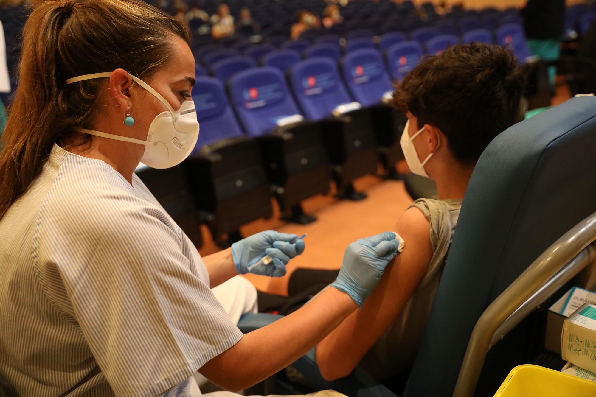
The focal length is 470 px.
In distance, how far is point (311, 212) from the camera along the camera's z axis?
368 centimetres

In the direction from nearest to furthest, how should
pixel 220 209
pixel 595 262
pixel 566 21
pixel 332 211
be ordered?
pixel 595 262
pixel 220 209
pixel 332 211
pixel 566 21

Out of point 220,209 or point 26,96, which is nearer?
point 26,96

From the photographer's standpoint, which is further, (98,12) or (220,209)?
(220,209)

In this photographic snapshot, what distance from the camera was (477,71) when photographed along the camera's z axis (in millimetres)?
1048

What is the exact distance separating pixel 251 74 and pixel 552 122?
320cm

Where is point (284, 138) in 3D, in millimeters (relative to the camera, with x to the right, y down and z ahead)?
(-92, -397, 3102)

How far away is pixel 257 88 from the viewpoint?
12.4ft

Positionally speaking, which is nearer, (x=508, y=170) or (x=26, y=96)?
(x=508, y=170)

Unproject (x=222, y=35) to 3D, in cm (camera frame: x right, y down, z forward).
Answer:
(-134, -288, 826)

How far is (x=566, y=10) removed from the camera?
8.20 meters

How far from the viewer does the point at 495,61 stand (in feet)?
3.49

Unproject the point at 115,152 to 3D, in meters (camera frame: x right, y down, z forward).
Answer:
(-0.38, -0.10, 0.98)

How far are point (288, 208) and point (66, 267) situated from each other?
2.64m

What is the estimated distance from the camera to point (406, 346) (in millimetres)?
1143

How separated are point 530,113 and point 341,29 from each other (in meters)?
5.72

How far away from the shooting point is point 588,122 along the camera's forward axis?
0.83 m

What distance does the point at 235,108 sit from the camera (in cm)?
371

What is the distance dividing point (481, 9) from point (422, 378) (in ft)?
34.2

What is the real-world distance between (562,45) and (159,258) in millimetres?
7951

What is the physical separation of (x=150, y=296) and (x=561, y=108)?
32.2 inches

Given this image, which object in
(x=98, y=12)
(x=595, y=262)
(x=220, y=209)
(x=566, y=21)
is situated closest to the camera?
(x=98, y=12)

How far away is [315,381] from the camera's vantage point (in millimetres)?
1175
